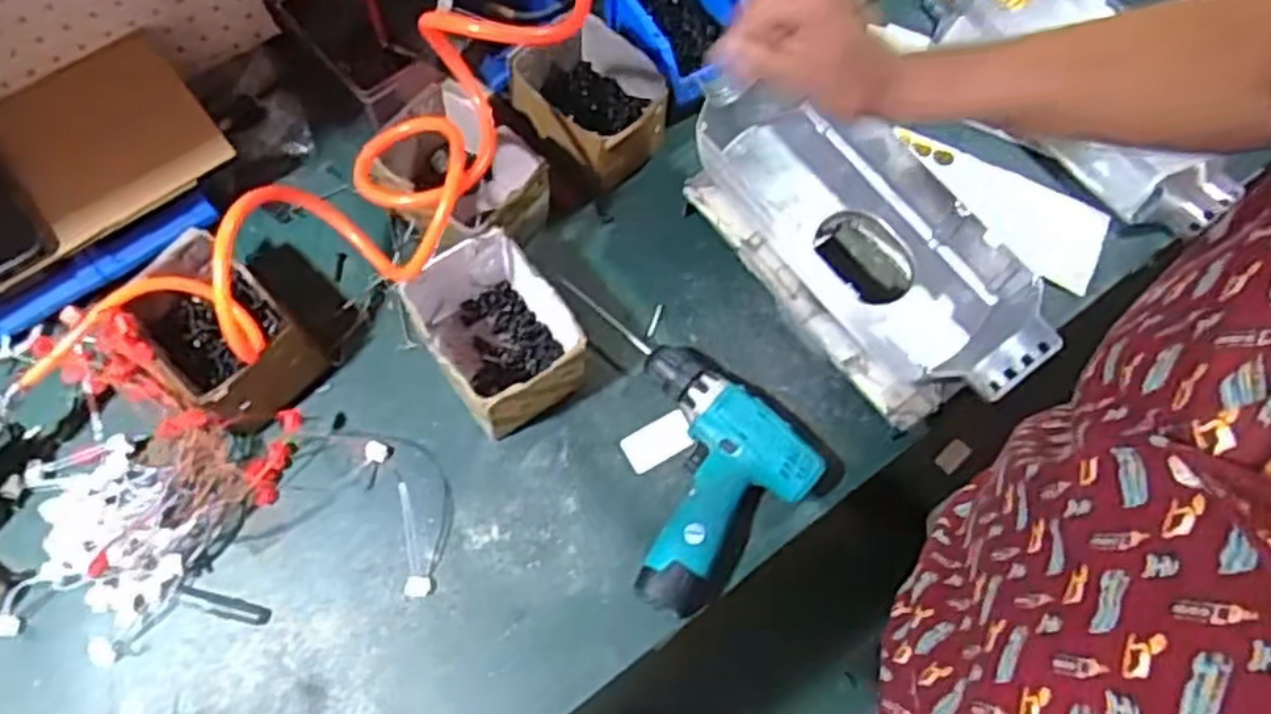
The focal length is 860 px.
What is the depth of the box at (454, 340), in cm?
77.2
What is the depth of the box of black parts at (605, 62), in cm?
87.4
